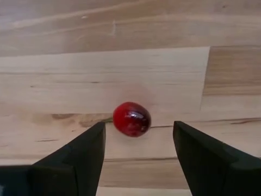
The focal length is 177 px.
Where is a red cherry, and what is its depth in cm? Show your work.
Position in the image: (131, 119)
Edges: (118, 106), (145, 133)
Span in pixels = √((145 - 118)² + (133 - 106)²) = 38 px
True span ≈ 2.3 cm
Depth = focal length × true span / span in pixels = 177 × 2.3 / 38 = 10.7 cm
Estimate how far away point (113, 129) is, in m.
0.135
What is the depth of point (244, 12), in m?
0.090
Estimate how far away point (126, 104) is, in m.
0.112
